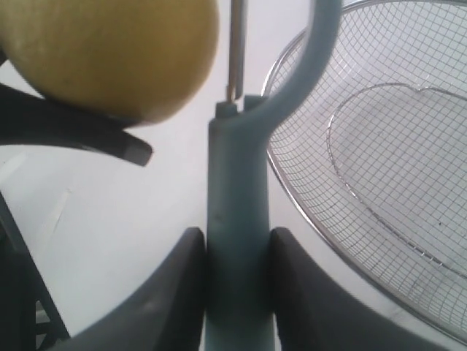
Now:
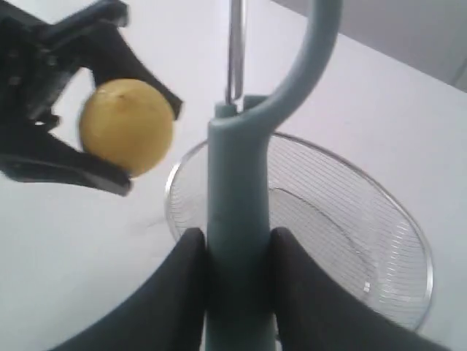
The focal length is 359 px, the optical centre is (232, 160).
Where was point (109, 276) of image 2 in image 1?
[200, 221]
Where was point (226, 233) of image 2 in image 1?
moved
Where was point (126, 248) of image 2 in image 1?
hidden
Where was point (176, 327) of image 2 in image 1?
on the gripper
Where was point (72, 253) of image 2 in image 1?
[158, 192]
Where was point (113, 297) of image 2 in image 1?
hidden
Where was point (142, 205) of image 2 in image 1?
hidden
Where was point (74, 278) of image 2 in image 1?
[163, 222]
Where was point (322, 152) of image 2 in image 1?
out of view
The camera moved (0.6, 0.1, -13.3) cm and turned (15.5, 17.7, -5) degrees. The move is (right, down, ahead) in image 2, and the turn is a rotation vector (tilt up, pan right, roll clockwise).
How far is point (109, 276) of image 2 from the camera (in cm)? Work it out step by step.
In image 1: (200, 221)
Lens distortion: small
Without the rotation = (200, 221) rotated by (-15.5, -17.7, 5) degrees = (60, 331)
Disparity in y = 331 − 276 = 55 px
Pixels from centre = 331 − 160 = 171 px
Depth = (focal length × move down − pixels from centre × move ahead) ÷ disparity = (359 × 0.1 − 171 × (-13.3)) ÷ 55 = (35.9 − (-2274.3)) ÷ 55 = 2310.2 ÷ 55 = 42.0 cm
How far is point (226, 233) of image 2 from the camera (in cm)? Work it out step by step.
In image 1: it moved, so can't triangulate
Depth ≈ 10.2 cm
